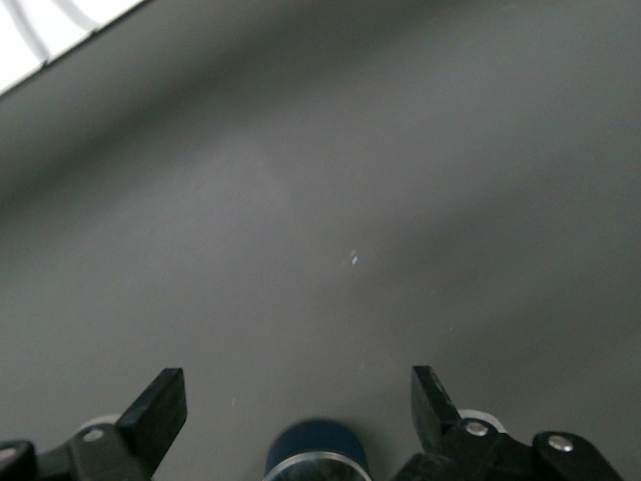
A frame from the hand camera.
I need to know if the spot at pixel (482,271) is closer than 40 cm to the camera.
No.
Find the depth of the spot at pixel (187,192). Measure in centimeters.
54 cm.
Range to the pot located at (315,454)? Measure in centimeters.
53 cm.
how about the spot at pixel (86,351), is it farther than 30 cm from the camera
Yes.
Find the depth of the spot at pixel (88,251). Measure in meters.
0.55 m.
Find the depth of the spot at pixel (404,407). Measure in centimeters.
61 cm.
